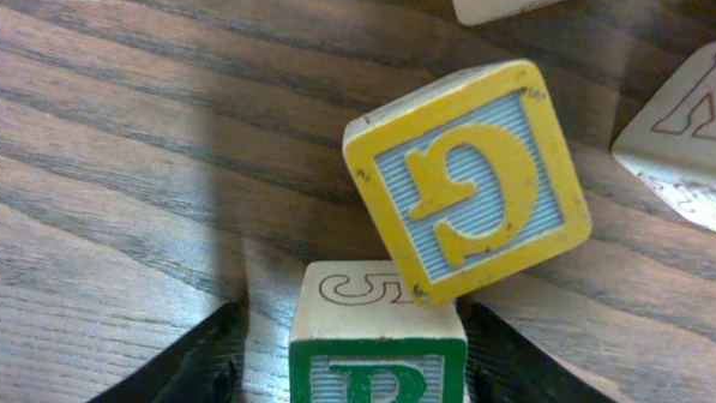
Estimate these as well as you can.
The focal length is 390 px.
the cube at pixel (673,143) up/down offset (gripper frame) - up by 0.05 m
tool-frame move to the block at pixel (457,157) - right by 0.02 m, up by 0.05 m, back by 0.02 m
side shift to align with the cube at pixel (673,143) - right by 0.06 m
range to the cube at pixel (673,143) - 0.07 m
